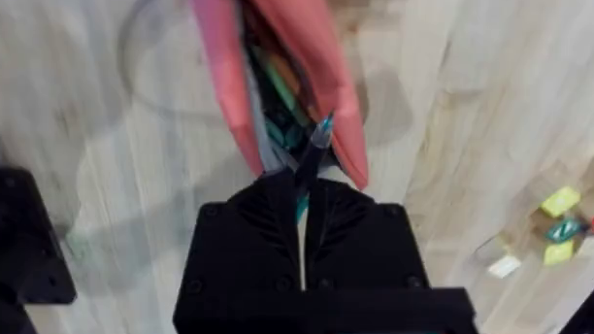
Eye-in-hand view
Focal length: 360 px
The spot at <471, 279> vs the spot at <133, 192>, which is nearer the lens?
the spot at <133, 192>
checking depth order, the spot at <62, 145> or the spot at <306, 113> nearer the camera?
the spot at <306, 113>
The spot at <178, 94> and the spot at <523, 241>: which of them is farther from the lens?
the spot at <523, 241>
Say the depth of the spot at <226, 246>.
around 15.0 cm
